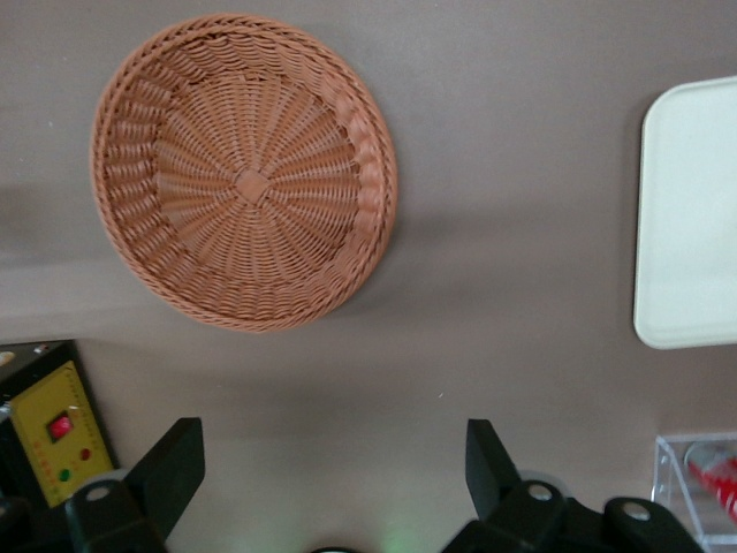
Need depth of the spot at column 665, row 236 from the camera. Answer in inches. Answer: About 17.9 in.
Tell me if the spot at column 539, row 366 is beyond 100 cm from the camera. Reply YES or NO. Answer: NO.
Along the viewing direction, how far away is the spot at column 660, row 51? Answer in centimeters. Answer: About 40.4 cm.
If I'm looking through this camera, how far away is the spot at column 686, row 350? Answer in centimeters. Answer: About 49.3 cm.
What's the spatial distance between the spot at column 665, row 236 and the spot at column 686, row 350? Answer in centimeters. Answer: About 13.9 cm.
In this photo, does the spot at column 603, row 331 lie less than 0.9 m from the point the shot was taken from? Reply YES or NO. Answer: YES.
